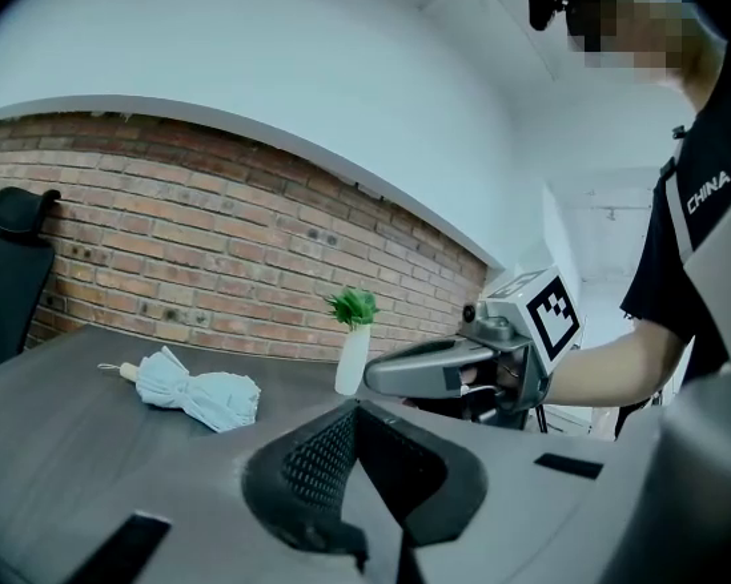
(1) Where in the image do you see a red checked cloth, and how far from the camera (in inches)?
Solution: There isn't a red checked cloth in this view.
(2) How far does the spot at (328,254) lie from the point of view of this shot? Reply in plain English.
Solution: The spot at (328,254) sits about 28.3 inches away.
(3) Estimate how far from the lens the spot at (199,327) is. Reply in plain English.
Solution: The camera is 20.2 inches from the spot at (199,327).
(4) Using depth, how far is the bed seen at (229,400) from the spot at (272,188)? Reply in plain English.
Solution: I can't see the bed here.
